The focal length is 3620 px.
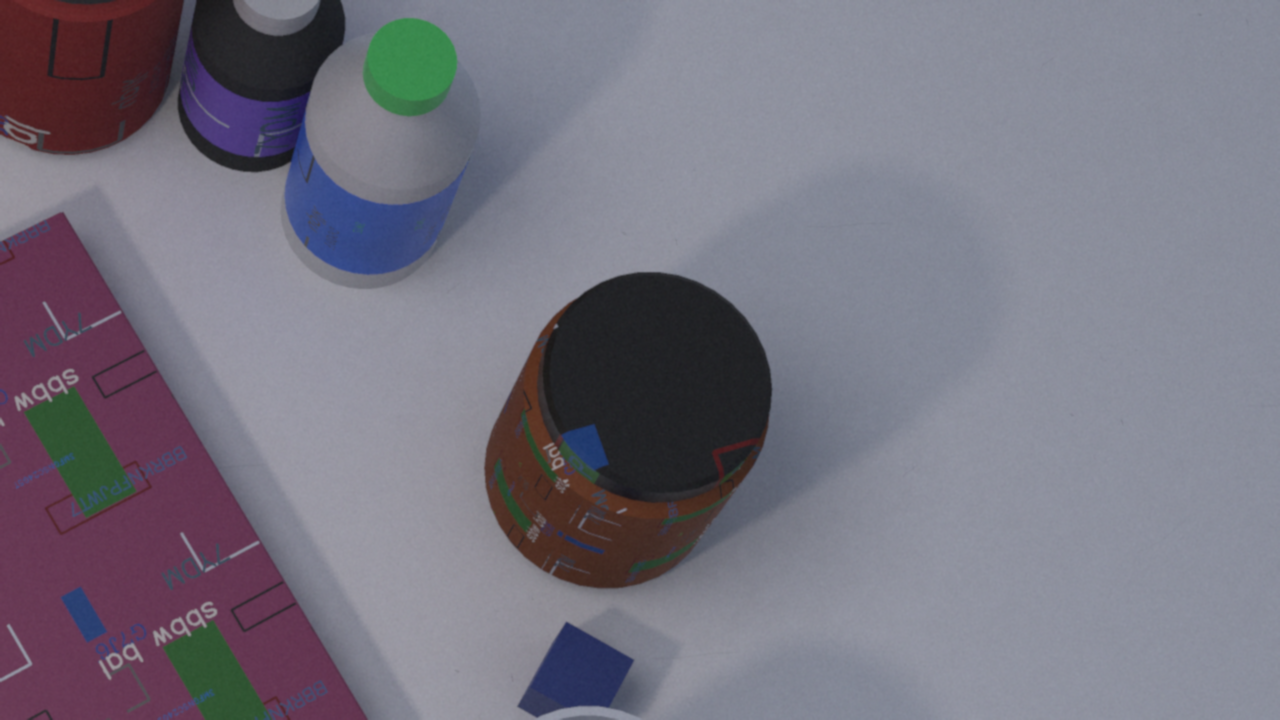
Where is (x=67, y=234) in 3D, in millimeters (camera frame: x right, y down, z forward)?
(-201, -44, 1268)

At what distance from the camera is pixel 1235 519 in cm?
135.2

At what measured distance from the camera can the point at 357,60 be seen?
47.96 inches

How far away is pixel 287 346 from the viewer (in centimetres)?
130.2

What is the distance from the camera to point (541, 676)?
4.102ft

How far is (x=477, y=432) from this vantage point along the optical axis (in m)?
1.305

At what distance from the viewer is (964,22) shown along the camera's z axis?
140.1 cm

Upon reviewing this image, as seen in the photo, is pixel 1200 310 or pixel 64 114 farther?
pixel 1200 310

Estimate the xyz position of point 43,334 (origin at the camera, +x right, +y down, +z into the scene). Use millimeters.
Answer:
(-207, -9, 1254)

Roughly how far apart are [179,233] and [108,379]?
0.078 meters

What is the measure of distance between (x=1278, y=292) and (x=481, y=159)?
31.1 cm

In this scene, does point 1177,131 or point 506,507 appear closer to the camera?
point 506,507

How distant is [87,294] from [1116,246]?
0.394 meters

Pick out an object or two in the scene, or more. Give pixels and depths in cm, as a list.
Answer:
- jar (628, 429): 119.7 cm
- cube (575, 674): 125.3 cm

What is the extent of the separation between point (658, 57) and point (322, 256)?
16.1 centimetres

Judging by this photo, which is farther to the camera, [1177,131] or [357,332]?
[1177,131]

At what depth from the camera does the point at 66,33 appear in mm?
1206

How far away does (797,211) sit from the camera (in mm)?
1360
